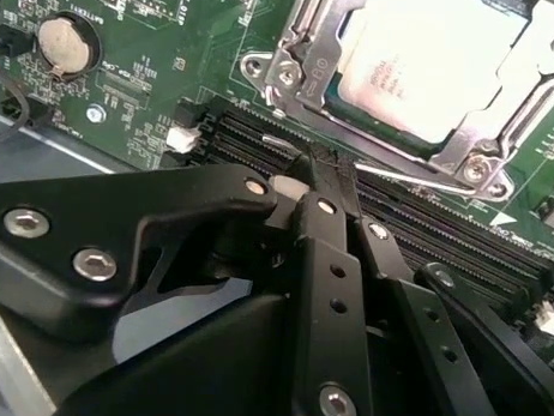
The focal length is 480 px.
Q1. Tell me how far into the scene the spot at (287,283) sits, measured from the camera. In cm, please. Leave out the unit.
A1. 9.4

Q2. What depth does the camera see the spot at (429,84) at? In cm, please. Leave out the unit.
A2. 14.2

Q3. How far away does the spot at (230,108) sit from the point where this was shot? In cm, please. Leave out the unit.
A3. 16.8

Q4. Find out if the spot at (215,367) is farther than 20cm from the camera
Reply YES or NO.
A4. NO.

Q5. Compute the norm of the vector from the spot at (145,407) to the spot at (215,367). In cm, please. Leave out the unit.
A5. 1.2

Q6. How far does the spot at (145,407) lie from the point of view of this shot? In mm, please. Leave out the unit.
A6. 59

